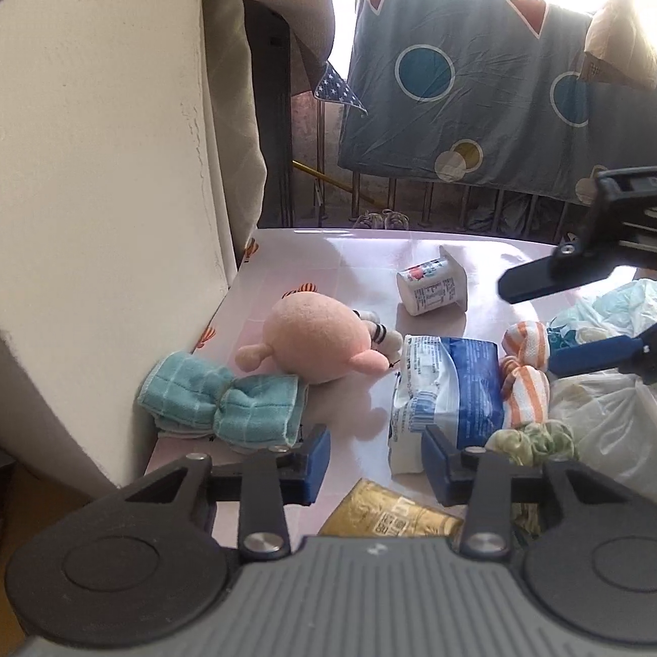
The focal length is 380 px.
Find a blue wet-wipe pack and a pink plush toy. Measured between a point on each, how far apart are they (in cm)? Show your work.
Blue wet-wipe pack: pixel (449, 386), depth: about 27.6 cm
Pink plush toy: pixel (314, 336), depth: about 29.9 cm
Offset in the image plane: about 11.0 cm
Depth offset = 29.9 - 27.6 = 2.3 cm
Distance = sqrt(offset in the image plane^2 + depth offset^2) = sqrt(11.0^2 + 2.3^2) = 11.2 cm
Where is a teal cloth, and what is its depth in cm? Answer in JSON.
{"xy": [190, 395], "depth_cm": 28.2}
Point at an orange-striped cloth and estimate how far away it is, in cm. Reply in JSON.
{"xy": [524, 384], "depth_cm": 27.5}
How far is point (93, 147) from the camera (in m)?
0.18
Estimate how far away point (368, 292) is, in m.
0.45
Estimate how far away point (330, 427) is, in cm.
30.7
